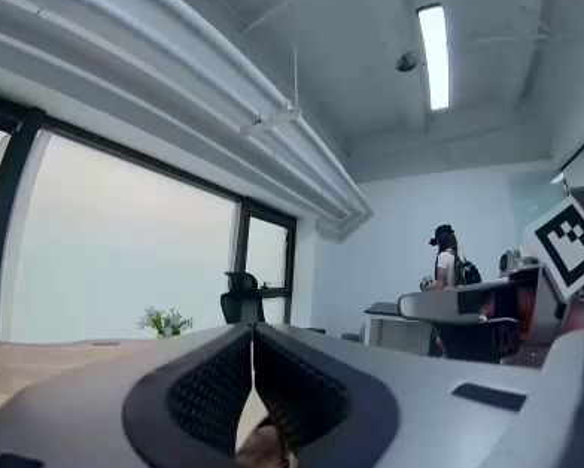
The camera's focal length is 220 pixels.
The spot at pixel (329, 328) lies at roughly 344 centimetres from the camera.
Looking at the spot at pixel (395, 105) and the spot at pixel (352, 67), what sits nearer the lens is the spot at pixel (352, 67).
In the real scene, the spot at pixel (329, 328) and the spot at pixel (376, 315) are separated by 97 centimetres, point to point.
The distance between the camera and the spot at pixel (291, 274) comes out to 276 centimetres.
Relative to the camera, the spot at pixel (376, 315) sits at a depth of 271 centimetres.
